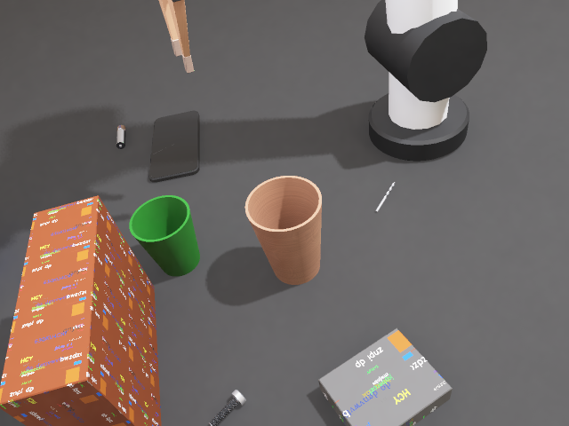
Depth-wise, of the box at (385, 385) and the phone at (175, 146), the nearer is the box.
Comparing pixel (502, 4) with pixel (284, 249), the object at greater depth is pixel (502, 4).
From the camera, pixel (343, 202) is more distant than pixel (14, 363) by 28.2 cm.
